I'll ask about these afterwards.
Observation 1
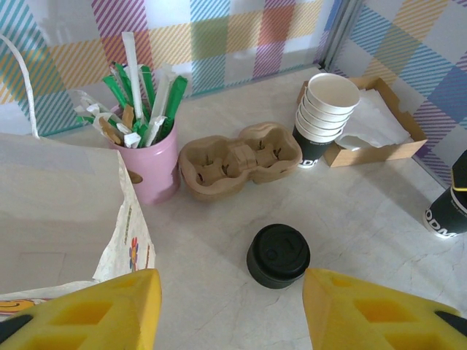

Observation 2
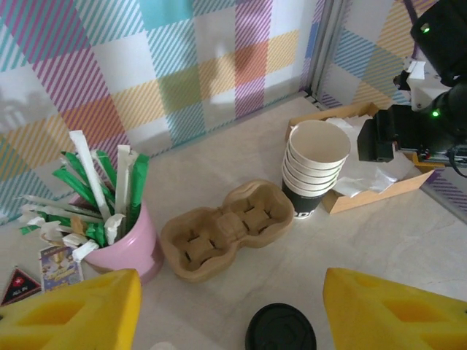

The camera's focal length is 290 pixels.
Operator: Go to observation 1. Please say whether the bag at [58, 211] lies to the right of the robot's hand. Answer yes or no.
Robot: No.
